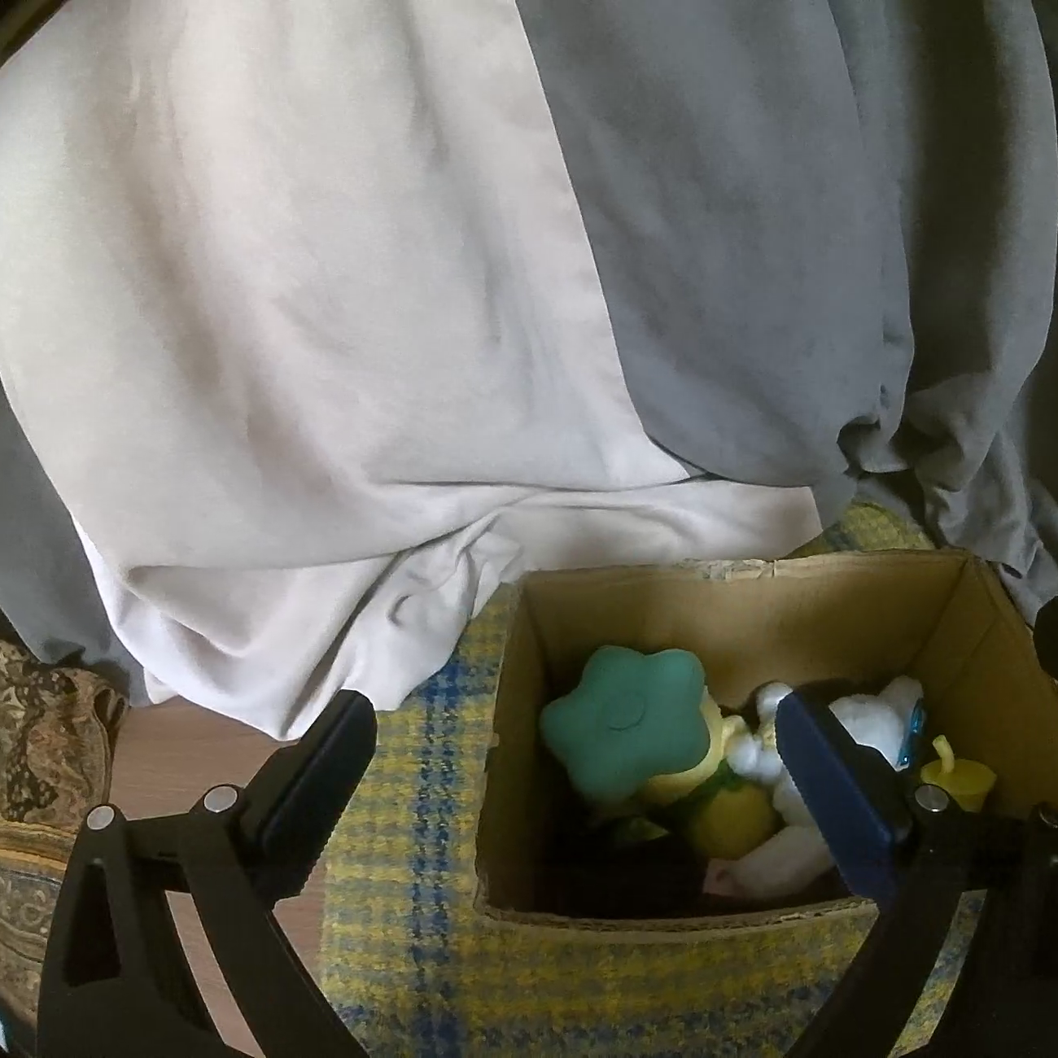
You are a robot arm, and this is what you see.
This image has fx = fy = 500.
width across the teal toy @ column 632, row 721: 8 cm
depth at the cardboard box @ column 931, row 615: 22 cm
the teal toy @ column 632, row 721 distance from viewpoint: 21 cm
